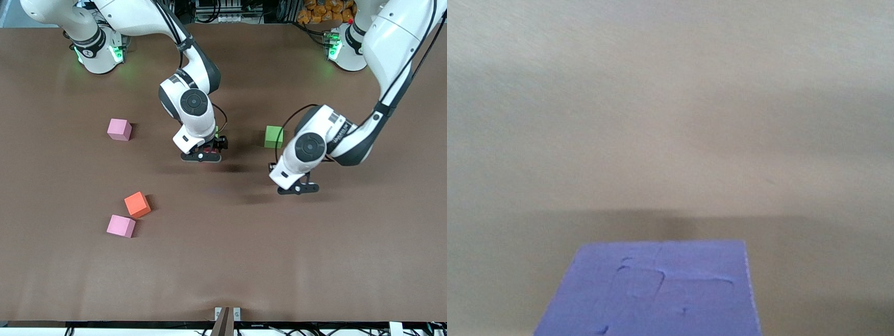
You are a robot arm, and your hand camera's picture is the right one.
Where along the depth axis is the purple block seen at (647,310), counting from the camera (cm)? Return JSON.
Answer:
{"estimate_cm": 11.4}
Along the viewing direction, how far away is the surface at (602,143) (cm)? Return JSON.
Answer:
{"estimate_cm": 19.6}
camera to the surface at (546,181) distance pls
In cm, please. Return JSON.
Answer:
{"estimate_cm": 20.3}
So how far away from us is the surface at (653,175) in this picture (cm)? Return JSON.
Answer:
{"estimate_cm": 19.8}
